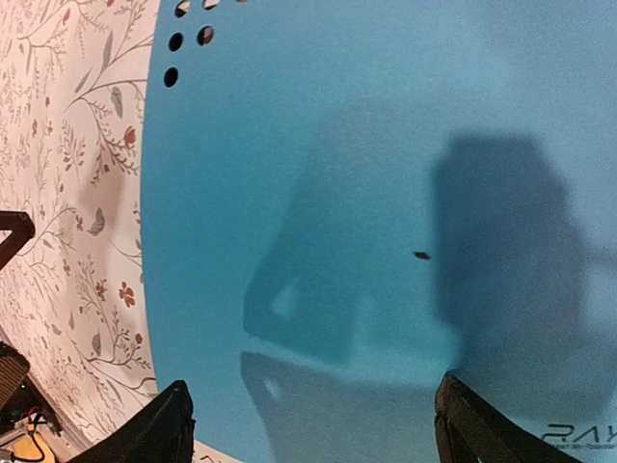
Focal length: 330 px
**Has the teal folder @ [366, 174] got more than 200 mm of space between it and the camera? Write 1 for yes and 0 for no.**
0

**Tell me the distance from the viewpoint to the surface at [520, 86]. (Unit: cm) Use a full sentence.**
The distance between the lens and the surface at [520, 86] is 7.3 cm.

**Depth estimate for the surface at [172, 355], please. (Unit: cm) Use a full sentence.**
Measured from the camera, the surface at [172, 355] is 13.8 cm away.

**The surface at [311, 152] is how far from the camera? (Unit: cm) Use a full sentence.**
In camera coordinates, the surface at [311, 152] has a depth of 9.6 cm.

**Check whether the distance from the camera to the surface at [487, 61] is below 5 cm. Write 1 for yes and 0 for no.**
0

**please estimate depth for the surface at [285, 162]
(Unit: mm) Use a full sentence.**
The surface at [285, 162] is at a depth of 100 mm.

